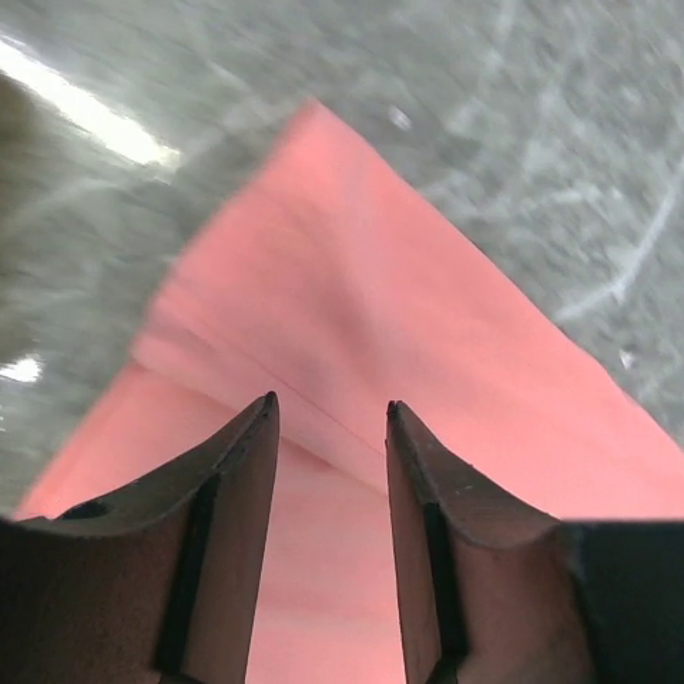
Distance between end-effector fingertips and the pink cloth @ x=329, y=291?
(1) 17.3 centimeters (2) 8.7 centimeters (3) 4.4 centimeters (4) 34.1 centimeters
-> (2)
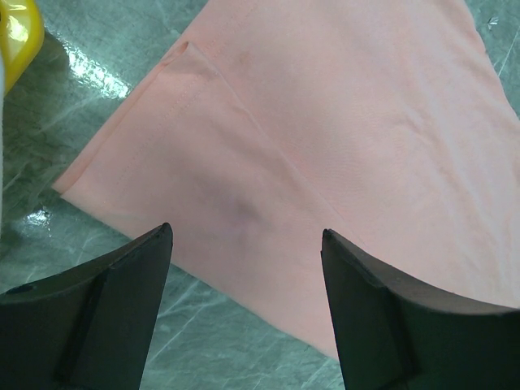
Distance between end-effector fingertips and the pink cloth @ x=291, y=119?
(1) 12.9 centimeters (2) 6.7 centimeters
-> (1)
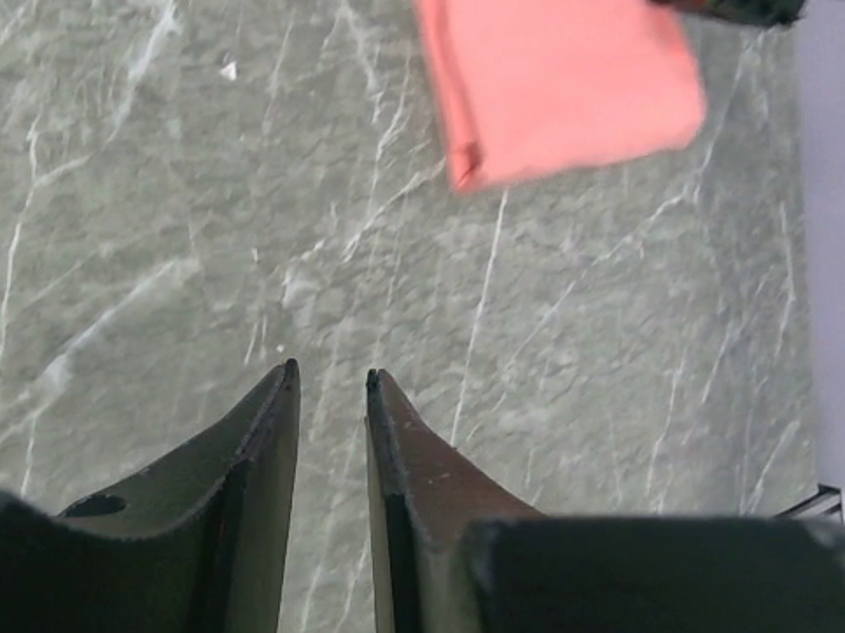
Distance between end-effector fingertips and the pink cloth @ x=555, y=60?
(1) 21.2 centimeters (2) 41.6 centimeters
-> (2)
